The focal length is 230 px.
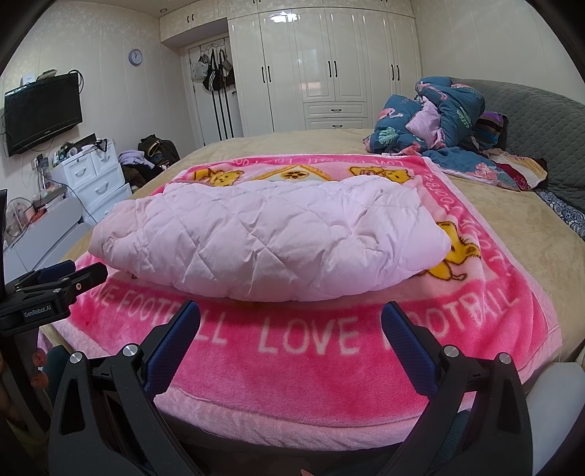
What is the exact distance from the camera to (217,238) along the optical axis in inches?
11.38

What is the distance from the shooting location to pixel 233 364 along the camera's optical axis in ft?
0.777

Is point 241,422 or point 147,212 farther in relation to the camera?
point 147,212

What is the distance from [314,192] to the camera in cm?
35.0

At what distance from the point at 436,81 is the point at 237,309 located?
1.524 meters

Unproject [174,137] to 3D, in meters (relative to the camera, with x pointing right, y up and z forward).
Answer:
(-1.662, 1.482, 2.661)

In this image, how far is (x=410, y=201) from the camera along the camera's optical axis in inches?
10.13

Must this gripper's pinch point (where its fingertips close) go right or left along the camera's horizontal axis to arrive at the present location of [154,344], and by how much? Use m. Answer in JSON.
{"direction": "left", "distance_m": 0.056}

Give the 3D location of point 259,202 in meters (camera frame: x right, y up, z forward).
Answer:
(-0.050, 0.060, 0.343)

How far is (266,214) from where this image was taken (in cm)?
31.1

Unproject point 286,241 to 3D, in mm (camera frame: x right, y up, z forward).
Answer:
(-5, -1, 267)

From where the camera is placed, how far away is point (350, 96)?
2266 mm

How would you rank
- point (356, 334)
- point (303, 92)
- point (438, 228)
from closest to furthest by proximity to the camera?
point (438, 228)
point (356, 334)
point (303, 92)

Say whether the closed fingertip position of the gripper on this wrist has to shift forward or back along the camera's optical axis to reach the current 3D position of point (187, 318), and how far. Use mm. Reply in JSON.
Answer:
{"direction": "back", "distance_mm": 35}

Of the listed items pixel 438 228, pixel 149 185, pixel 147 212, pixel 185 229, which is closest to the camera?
pixel 438 228

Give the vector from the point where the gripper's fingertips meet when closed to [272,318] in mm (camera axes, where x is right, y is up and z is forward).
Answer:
(-26, -68, 161)

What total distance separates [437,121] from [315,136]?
32.36 inches

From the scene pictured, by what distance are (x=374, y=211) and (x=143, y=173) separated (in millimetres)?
1958

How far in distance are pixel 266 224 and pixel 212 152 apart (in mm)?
1291

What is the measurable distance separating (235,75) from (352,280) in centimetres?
293.4

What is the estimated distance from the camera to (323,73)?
6.943 feet

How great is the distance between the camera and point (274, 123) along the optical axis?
254.9cm

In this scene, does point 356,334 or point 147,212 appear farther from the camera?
point 147,212

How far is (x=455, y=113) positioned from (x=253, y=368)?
48.54 inches

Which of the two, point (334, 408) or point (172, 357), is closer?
point (172, 357)

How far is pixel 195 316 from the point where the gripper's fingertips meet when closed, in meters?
0.057

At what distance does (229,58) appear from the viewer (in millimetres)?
2409
